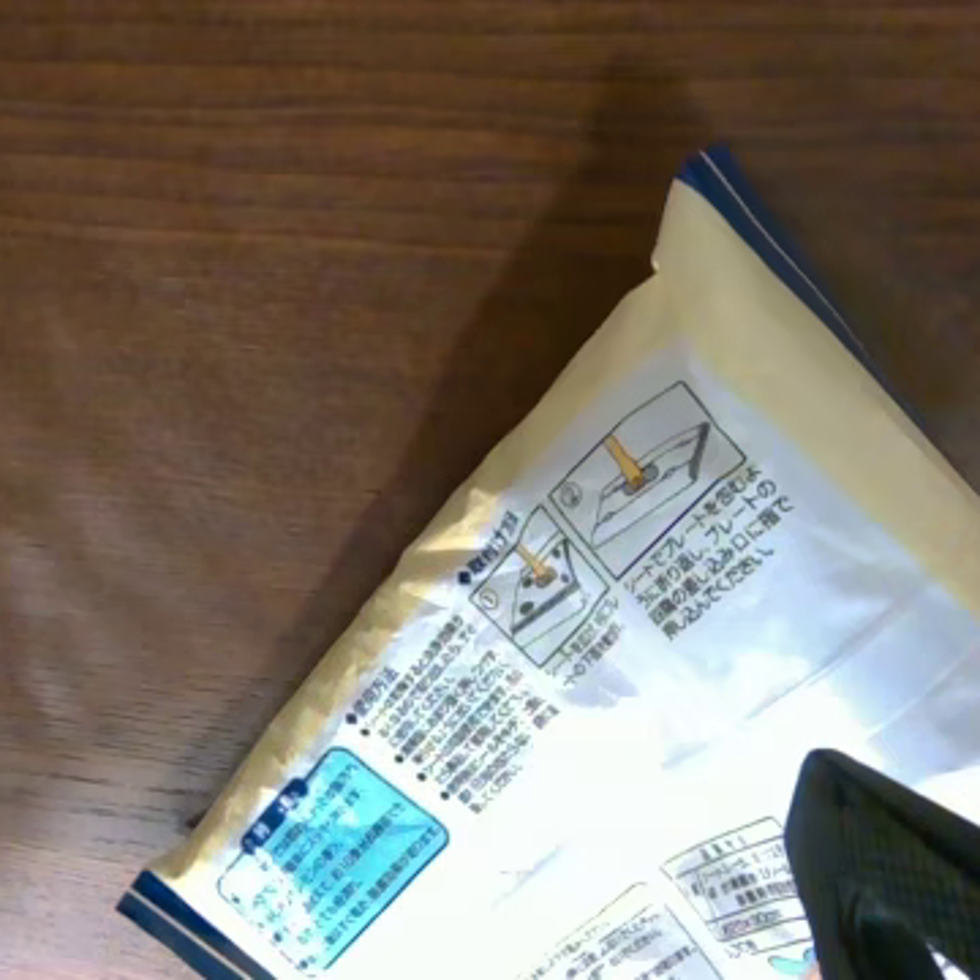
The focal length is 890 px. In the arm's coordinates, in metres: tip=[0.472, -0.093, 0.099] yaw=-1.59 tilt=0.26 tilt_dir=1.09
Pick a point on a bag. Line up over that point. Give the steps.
Bag: pixel (714, 589)
Spot straight below the gripper: (456, 522)
Error right in the picture ≈ 0.044 m
Error up in the picture ≈ 0.005 m, after correcting for the viewing angle (in raw pixels, the point is below the landing spot)
Picture right, in the arm's axes = (cos(yaw), sin(yaw)) = (cos(-1.59), sin(-1.59)) = (-0.019, -1.000)
Picture up, in the arm's axes = (-sin(yaw), cos(yaw)) = (1.000, -0.019)
Move = error right × picture right + error up × picture up = 0.044 × (-0.019, -1.000) + 0.005 × (1.000, -0.019) = (0.004, -0.044) m
New position = tip + move = (0.472, -0.093) + (0.004, -0.044) = (0.476, -0.137) m
Length of the move = √(0.004² + (-0.044)²) = 0.044 m
Already lined up (within 0.02 m)? 0.044 ≥ 0.02, so no
